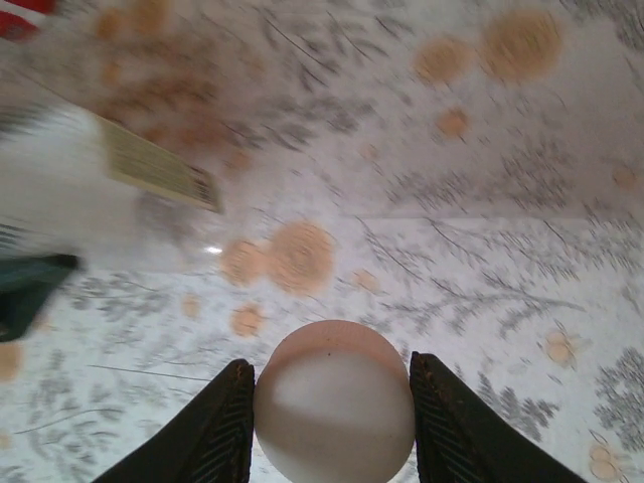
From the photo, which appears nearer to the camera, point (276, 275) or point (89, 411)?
point (276, 275)

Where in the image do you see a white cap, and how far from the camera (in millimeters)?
(334, 408), 87 millimeters

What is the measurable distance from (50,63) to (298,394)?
0.371 meters

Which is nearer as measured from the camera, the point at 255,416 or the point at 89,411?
the point at 255,416

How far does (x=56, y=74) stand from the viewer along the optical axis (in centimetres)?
31.9

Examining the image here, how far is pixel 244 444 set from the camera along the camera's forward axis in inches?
3.28

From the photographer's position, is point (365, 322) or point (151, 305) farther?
point (151, 305)

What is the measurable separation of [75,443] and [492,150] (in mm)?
361

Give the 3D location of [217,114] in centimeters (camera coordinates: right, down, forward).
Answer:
(-7.3, -9.0, 26.9)

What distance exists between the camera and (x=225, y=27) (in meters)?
0.269

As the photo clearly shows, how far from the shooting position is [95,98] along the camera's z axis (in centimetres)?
30.5

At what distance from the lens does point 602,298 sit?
0.195 metres

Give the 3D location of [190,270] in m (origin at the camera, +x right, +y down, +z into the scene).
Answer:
(-0.092, 0.017, 0.272)

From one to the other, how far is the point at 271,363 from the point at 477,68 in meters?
0.202

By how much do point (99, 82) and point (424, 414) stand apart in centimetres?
34.0

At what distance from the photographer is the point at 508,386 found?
20.7 centimetres

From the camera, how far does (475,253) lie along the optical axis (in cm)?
21.5

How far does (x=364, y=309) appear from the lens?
233 mm
